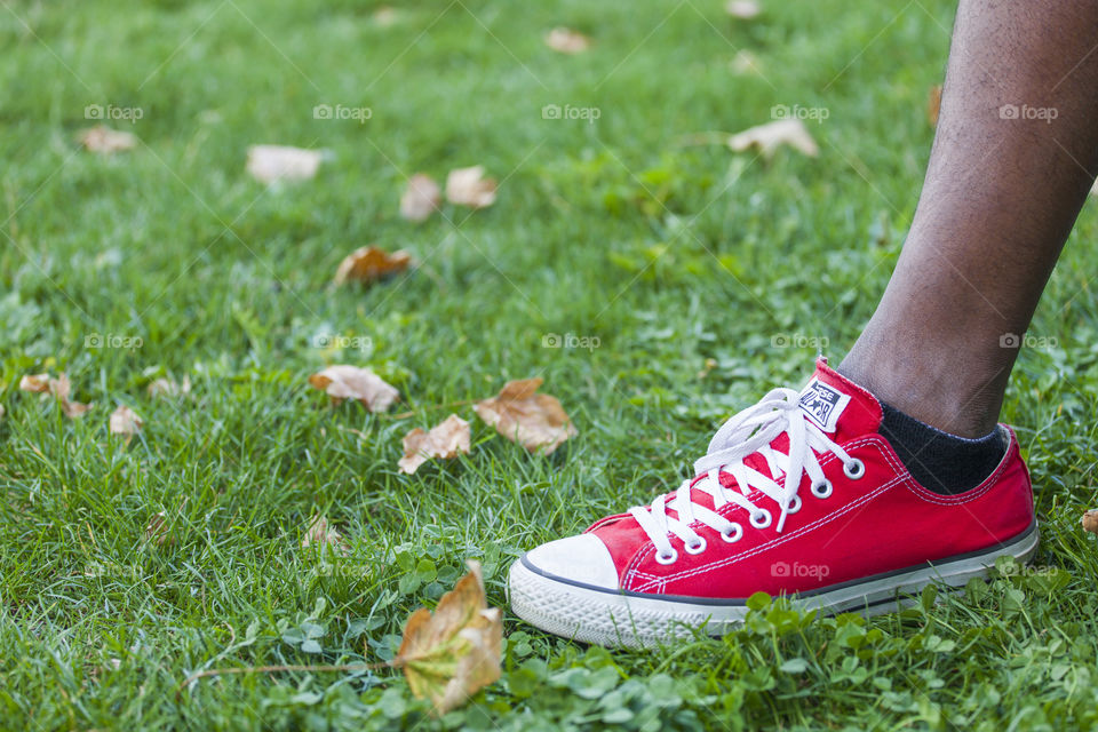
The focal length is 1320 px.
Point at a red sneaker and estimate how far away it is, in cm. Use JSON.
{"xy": [779, 528], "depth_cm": 72.2}
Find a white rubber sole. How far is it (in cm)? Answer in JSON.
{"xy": [718, 618], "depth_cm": 71.2}
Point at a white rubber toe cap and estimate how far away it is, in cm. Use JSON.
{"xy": [577, 561], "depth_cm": 72.1}
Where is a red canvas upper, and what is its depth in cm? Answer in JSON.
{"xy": [832, 519], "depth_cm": 72.4}
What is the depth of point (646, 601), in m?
0.71
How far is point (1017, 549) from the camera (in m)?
0.74
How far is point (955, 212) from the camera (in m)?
0.70
